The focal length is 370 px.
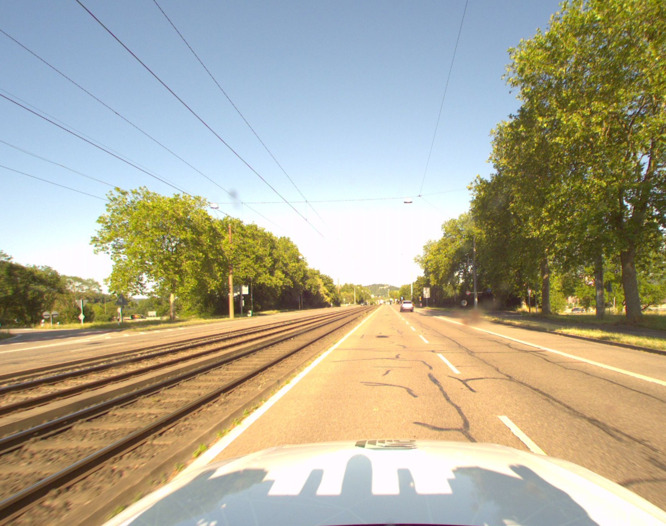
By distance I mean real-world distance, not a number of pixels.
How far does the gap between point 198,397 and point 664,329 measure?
18805 millimetres

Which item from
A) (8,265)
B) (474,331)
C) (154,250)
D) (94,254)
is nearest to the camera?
(474,331)

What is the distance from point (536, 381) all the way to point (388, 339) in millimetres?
8540

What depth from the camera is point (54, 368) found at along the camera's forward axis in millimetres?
10228

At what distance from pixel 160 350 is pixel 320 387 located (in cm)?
981

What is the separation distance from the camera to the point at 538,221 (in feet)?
65.5

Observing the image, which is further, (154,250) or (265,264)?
(265,264)

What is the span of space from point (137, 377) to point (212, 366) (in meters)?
1.87

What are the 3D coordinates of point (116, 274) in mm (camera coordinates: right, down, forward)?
(-21918, 1409, 41585)

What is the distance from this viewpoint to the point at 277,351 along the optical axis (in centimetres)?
1297

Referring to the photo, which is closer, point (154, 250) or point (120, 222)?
point (154, 250)

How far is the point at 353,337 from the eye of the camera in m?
15.5

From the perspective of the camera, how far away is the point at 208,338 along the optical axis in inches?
709

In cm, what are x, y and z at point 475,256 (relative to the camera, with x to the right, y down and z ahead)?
(2063, -93, 5151)

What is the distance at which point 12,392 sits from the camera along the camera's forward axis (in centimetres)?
807

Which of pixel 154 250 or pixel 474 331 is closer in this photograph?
pixel 474 331

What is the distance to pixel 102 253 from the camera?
42575mm

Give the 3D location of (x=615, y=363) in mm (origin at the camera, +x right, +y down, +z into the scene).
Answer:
(6759, 2338, 7897)

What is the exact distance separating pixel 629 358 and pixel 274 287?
213ft

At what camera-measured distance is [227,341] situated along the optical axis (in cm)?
1758

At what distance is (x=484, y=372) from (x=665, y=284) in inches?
3411

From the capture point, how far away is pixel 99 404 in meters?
6.14

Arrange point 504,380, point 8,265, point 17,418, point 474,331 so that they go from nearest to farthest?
point 17,418 < point 504,380 < point 474,331 < point 8,265
